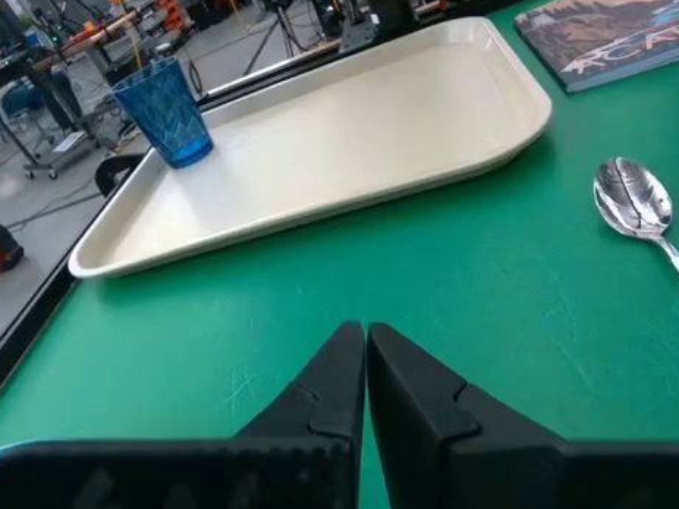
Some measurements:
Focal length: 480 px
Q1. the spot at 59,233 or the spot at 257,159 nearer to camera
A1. the spot at 257,159

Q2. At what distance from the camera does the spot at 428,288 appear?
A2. 284mm

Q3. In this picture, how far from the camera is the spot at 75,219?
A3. 3397mm

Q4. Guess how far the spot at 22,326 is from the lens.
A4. 397mm

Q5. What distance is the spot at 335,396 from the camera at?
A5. 69mm

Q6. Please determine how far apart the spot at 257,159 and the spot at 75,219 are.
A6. 3413mm

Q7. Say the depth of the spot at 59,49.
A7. 4538mm

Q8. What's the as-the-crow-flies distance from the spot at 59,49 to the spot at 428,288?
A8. 5486mm

